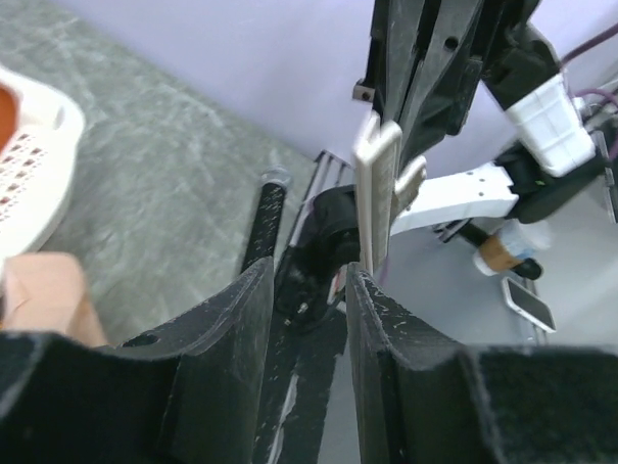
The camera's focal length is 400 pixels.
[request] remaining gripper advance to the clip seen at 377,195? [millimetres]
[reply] Around 20mm forward.
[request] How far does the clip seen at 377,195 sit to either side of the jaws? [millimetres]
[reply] My estimate is 25mm to the right.
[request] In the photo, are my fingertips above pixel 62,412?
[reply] Yes.
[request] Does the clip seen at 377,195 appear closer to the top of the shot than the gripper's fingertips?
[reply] Yes.
